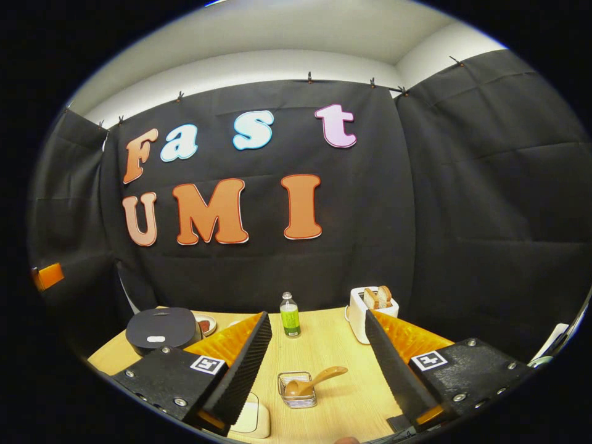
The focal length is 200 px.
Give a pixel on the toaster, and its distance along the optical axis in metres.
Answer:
(359,317), 0.546 metres

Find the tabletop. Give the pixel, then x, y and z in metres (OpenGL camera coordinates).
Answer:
(325, 345), at (0.089, -0.482, -0.547)

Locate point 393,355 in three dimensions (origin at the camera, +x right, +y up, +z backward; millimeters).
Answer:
(46, -75, -67)

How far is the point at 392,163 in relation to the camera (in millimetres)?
878

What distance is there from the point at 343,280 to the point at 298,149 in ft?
2.428

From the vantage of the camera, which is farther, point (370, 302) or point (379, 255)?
point (379, 255)

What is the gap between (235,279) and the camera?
2.879 ft

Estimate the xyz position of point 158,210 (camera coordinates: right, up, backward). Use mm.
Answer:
(-726, 72, -848)

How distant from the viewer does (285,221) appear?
0.875 metres

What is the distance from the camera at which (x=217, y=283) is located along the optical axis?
0.876 m

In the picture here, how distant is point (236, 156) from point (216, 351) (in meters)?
0.913

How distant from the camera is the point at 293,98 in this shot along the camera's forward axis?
852mm

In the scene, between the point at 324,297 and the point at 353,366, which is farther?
the point at 324,297

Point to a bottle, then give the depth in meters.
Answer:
(289,316), 0.619 meters

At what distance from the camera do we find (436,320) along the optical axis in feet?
2.198

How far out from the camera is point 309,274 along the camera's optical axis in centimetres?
88.8

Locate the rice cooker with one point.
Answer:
[160,328]

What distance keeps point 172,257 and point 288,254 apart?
609mm

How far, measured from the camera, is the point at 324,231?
34.71 inches

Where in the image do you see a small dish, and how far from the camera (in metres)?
(205, 324), 0.700 metres

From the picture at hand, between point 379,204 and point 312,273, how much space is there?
1.614 feet

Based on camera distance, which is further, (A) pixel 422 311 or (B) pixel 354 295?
(A) pixel 422 311

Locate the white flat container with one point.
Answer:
[251,419]
